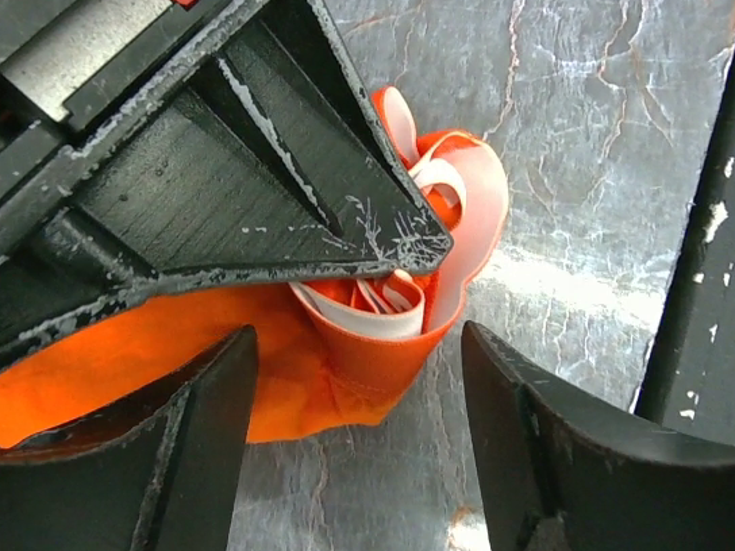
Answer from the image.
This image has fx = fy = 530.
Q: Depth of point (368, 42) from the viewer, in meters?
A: Looks like 0.178 meters.
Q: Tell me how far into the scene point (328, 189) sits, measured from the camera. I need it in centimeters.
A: Roughly 11.6 centimeters.
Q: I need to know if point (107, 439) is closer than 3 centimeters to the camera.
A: Nope.
